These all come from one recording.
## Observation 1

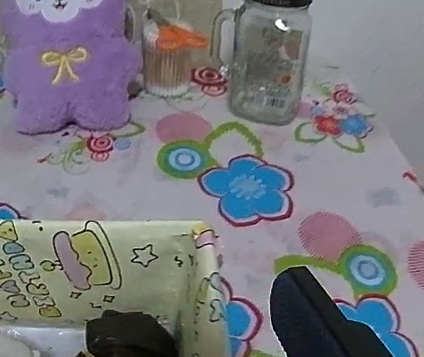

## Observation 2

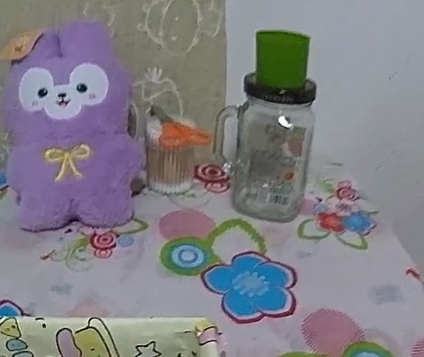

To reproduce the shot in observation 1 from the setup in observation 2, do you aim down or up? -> Down.
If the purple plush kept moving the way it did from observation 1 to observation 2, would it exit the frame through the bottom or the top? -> The bottom.
